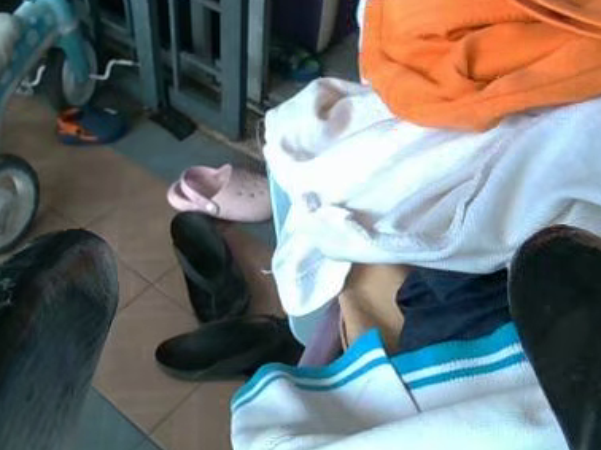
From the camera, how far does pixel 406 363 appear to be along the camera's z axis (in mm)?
238

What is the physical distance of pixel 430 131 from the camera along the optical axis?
9.83 inches

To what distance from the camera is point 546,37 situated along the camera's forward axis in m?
0.226

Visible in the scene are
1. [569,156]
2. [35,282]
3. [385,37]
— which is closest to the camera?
[35,282]

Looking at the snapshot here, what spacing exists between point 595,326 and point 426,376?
153 mm

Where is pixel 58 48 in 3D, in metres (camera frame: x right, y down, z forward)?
(-0.464, -0.338, 1.229)

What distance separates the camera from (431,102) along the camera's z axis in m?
0.245

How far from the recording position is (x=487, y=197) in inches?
8.48

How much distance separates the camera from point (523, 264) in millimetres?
105

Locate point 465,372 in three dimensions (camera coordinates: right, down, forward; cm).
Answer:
(5.5, 5.0, 21.9)

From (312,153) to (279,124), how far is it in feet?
0.133

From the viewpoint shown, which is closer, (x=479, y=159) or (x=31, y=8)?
(x=479, y=159)

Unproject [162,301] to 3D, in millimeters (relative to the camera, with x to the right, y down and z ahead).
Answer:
(-223, 125, 1049)

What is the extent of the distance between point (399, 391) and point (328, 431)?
0.031 m

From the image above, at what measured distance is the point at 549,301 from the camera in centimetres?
9.5

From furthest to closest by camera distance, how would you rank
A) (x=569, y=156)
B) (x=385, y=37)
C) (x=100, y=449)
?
(x=100, y=449) > (x=385, y=37) > (x=569, y=156)

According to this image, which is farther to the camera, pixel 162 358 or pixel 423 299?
pixel 162 358

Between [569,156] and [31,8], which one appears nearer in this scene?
[569,156]

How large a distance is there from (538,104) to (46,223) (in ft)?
3.474

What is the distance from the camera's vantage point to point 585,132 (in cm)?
21.1

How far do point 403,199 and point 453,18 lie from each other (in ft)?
0.231

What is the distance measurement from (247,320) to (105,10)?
741 millimetres

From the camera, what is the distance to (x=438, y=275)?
0.234 meters
